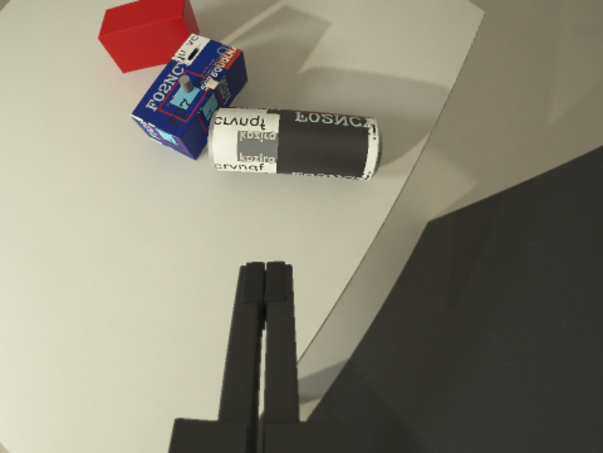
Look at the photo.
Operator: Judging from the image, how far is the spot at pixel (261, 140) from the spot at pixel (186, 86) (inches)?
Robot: About 3.0 inches.
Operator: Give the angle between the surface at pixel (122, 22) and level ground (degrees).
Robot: About 0 deg.
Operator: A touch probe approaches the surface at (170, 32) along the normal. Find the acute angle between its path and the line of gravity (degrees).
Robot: About 90 deg.
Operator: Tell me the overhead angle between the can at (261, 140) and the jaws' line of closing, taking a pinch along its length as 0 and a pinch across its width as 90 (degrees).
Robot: About 6 deg.
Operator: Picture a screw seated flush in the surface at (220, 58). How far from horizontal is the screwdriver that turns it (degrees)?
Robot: About 90 deg.
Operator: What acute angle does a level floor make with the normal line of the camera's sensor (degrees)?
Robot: About 81 deg.
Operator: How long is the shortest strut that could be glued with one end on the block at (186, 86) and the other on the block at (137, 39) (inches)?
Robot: About 0.4 inches.
